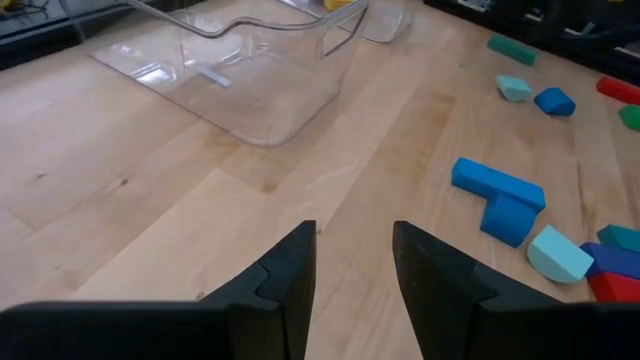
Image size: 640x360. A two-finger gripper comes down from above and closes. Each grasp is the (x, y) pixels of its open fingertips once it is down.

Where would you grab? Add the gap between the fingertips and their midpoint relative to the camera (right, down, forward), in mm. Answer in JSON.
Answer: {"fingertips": [[539, 222], [559, 306]], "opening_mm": 72, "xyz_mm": [168, 57, 239]}

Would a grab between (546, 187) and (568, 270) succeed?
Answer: No

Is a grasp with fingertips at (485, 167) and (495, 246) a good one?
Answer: Yes

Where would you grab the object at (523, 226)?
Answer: [[450, 187], [546, 221]]

